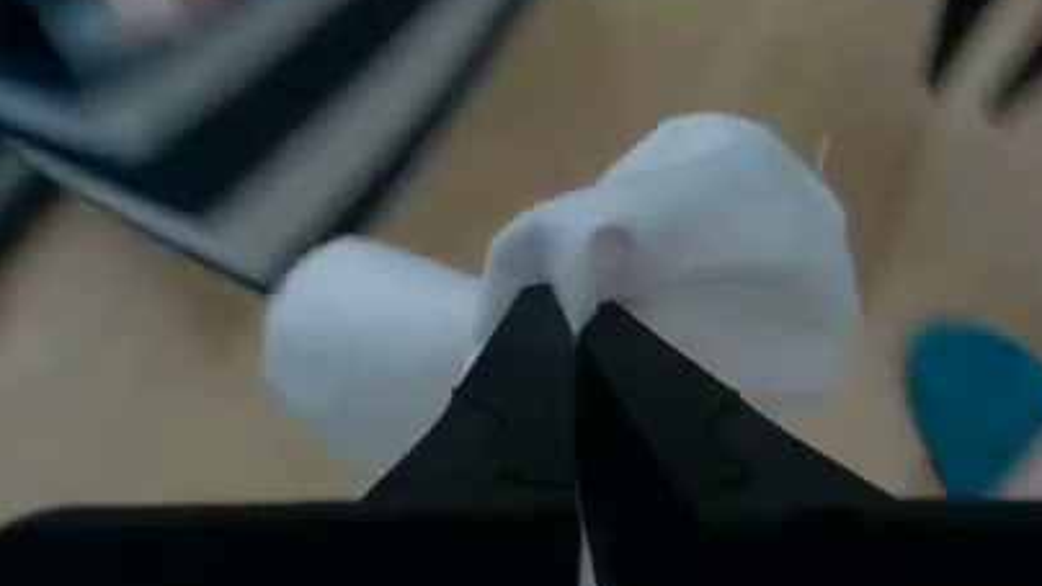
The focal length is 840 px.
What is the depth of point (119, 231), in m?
0.522
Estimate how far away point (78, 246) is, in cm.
52.0
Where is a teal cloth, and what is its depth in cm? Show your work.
Pixel: (989, 396)
Endpoints: (926, 445), (1021, 344)
Size in pixels = √((1021 − 926)² + (445 − 344)²) = 139 px
Physical size ≈ 7.0 cm
Distance = focal length × physical size / size in pixels = 840 × 7.0 / 139 = 42.3 cm
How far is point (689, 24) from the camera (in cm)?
55.9
